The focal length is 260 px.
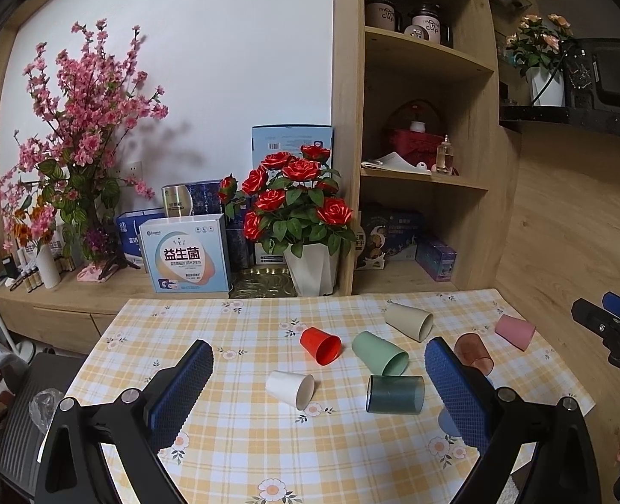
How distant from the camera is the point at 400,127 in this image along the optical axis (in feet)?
2.67

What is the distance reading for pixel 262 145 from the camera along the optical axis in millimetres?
833

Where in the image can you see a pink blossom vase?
(84, 160)

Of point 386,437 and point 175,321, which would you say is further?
point 175,321

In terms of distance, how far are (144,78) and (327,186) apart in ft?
3.01

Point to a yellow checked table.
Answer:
(234, 451)

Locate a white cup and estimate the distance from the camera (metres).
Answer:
[290,388], 0.380 metres

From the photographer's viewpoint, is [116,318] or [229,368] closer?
[229,368]

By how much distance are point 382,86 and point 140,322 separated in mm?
1085

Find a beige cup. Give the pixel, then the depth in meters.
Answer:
(409, 321), 0.548 meters

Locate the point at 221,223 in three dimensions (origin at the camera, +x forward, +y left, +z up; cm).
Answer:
(73.9, 26.0, 8.5)

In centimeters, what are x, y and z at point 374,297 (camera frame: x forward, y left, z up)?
(73.5, -18.4, -13.0)

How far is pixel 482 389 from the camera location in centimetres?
6.4

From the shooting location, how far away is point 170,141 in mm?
865

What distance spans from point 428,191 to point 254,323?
83.3 centimetres

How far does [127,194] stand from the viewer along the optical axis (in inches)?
36.11

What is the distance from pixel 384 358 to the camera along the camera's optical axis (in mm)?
429

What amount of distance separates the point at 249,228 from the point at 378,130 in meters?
0.59

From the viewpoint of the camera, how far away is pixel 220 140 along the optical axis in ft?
2.91

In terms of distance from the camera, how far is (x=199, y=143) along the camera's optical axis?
882mm

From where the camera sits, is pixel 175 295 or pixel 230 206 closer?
pixel 230 206

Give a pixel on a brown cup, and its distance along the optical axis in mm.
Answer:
[473, 354], 419 mm

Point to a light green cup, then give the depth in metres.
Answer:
(379, 353), 0.446 metres
